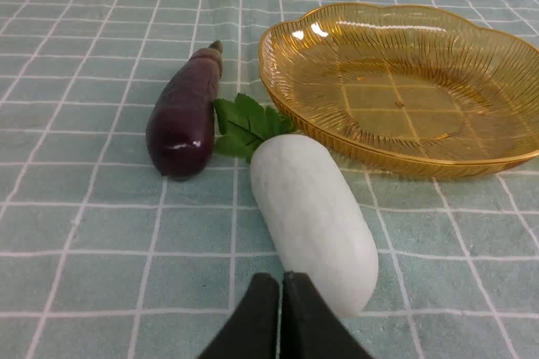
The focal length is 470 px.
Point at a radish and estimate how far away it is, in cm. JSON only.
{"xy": [321, 236], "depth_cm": 23.1}
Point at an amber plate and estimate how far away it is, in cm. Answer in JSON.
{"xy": [427, 94], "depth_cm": 42.0}
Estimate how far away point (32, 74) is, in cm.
41.6
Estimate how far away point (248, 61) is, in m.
0.452
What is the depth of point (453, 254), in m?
0.285
